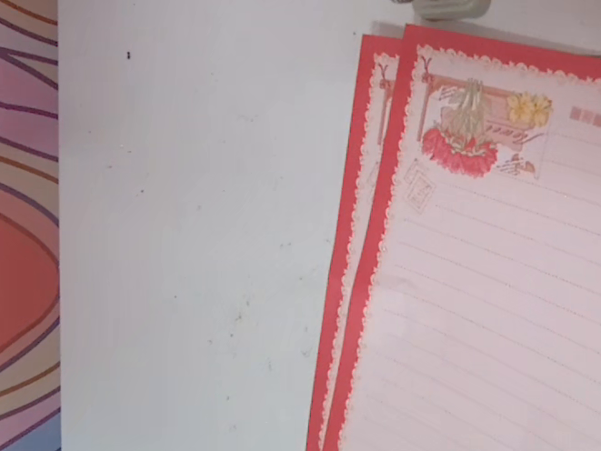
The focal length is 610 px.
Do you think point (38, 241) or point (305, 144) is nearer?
point (305, 144)

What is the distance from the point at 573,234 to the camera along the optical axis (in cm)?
20.1

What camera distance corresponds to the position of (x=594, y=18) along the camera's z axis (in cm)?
19.4

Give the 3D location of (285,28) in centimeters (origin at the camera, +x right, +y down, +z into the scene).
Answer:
(-0.5, -9.1, 30.7)

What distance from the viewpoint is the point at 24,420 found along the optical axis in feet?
1.785

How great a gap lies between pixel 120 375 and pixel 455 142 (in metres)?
0.287

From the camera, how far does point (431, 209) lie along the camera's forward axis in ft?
0.810

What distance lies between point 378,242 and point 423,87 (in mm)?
66

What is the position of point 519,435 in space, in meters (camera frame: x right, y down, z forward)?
(0.083, 0.074, 0.222)

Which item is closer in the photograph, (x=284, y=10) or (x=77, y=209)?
(x=284, y=10)

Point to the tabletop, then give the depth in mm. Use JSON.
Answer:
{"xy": [209, 215], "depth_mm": 358}

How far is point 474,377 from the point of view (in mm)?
236

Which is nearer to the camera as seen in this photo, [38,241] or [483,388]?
[483,388]

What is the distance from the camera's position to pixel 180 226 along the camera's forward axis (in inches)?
14.92

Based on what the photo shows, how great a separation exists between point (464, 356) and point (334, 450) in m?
0.088

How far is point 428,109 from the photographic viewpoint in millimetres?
245

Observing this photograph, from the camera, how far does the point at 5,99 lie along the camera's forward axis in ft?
1.691

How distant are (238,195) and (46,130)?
0.259m
